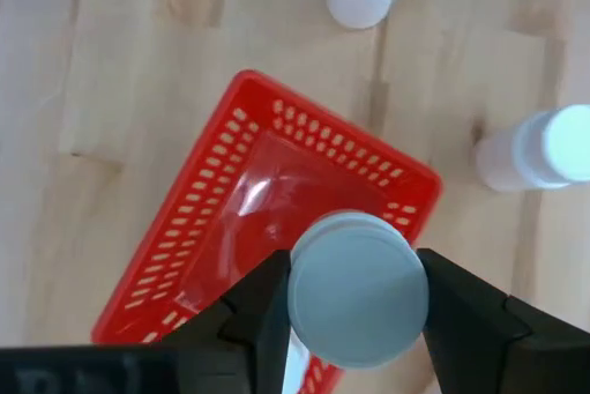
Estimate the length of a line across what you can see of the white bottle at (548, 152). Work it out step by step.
True size ≈ 3.6 cm
Endpoints: (540, 113), (556, 187)
Size in the image = √((556 − 540)² + (187 − 113)²) = 76 px
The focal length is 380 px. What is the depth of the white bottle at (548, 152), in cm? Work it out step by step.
Depth = focal length × true size / size in the image = 380 × 3.6 / 76 = 18.0 cm
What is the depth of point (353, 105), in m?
0.24
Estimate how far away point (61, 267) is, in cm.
23.0
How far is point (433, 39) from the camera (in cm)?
23.9
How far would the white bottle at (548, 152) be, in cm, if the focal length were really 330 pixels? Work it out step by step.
Depth = focal length × true size / size in the image = 330 × 3.6 / 76 = 15.6 cm
